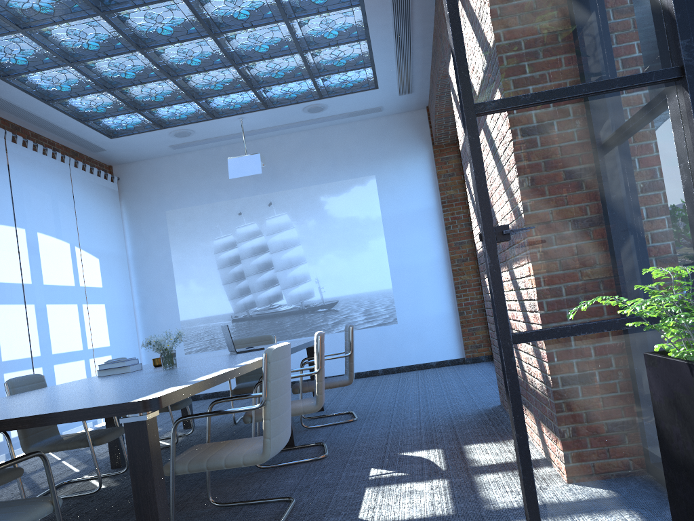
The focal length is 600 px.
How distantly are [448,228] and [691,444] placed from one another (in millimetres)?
8351

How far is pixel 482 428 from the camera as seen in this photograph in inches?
183

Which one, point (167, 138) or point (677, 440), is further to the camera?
point (167, 138)

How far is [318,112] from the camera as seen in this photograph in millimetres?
8833

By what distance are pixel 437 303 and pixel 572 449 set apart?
7.18m

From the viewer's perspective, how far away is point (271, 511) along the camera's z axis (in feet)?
11.0

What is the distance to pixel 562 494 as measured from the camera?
2.10 m

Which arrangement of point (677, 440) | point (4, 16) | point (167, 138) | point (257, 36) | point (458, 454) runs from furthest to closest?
point (167, 138) → point (257, 36) → point (4, 16) → point (458, 454) → point (677, 440)

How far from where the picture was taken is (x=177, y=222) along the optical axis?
976 centimetres

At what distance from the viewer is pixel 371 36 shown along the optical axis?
6.60 meters

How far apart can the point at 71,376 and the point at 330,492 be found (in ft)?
17.8

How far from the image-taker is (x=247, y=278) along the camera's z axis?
31.5 feet

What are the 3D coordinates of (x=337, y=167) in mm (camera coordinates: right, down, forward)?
(-155, -1852, 9492)

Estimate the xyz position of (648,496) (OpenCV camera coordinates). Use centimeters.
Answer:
(104, 73, 207)

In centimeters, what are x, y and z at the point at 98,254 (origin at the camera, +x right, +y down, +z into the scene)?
(-367, -44, 888)

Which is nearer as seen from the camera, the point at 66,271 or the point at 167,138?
the point at 66,271

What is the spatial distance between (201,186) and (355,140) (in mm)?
2599

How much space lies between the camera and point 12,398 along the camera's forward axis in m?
3.84

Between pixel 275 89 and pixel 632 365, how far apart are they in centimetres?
660

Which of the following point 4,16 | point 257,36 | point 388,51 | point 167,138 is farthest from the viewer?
point 167,138

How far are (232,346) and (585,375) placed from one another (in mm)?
3988

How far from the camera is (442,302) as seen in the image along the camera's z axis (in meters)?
9.25

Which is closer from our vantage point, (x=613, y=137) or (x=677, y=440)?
(x=677, y=440)
